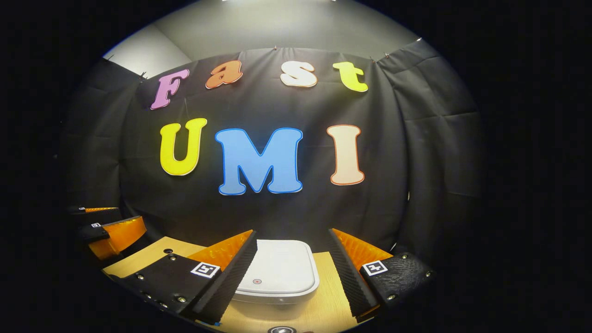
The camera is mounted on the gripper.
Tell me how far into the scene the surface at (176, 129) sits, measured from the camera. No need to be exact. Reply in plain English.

51 centimetres from the camera.

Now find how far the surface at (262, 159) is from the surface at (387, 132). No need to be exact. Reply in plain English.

It's about 62 centimetres.

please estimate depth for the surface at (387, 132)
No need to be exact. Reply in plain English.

Close to 62 centimetres.

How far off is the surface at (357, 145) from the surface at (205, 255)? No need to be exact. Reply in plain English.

approx 68 centimetres

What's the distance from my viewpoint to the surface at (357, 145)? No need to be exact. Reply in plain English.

I'd estimate 62 centimetres.

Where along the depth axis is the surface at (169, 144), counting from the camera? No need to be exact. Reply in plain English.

Looks like 50 centimetres.

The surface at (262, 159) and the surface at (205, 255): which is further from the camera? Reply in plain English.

I'd go with the surface at (262, 159).

